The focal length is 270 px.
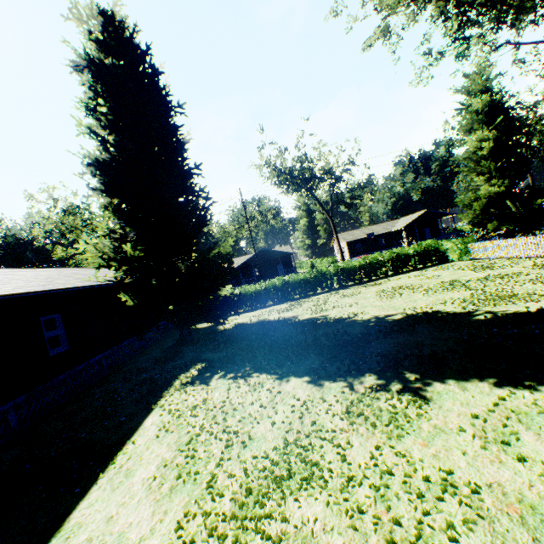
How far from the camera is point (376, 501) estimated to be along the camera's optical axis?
369 cm

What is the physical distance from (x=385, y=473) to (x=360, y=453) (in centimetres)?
57

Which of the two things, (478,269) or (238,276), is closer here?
(478,269)

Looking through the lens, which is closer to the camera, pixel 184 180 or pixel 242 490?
pixel 242 490

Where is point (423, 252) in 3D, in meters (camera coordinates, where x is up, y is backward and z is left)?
(1.71, -24.38, -13.60)

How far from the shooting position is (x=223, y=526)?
386 cm

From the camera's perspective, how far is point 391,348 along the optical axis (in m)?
8.59

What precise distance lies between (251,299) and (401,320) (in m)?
15.0

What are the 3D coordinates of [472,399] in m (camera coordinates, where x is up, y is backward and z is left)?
(-2.46, -5.27, -3.88)

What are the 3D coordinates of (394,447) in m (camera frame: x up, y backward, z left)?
(-2.93, -4.54, -2.05)

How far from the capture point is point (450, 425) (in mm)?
4727

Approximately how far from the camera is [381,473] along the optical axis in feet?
13.3

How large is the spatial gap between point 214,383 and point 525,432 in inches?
308

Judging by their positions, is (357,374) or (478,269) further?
(478,269)

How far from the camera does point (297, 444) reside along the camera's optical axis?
5184mm

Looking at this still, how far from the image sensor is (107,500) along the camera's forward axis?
4.95 meters

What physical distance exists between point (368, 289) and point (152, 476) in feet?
58.2

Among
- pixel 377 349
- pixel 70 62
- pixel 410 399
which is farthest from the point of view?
pixel 70 62

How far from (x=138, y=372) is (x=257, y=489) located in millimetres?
10333

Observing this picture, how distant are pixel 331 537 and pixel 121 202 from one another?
16.2 metres

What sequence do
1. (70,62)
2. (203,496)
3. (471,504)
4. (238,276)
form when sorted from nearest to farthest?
1. (471,504)
2. (203,496)
3. (70,62)
4. (238,276)

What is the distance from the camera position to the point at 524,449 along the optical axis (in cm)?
392

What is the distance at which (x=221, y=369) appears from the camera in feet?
34.4
